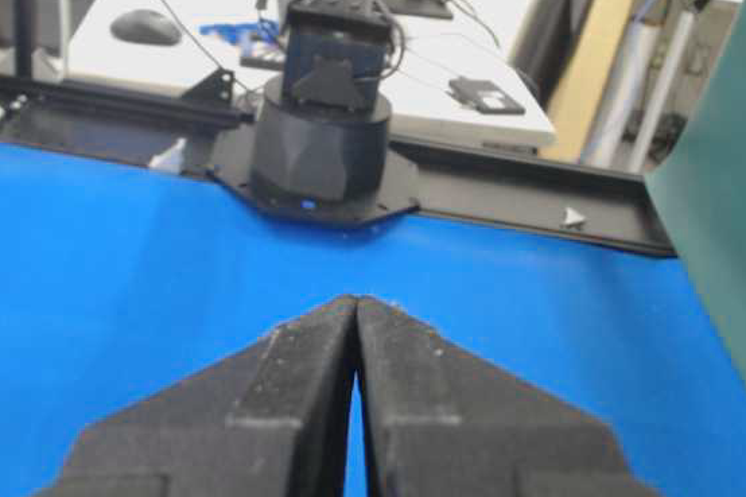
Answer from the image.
Operator: Please tell me how long the computer mouse is.
Robot: 3.1 inches.
Operator: Checking: how far is the white desk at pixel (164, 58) from my camera right now?
Robot: 40.6 inches.
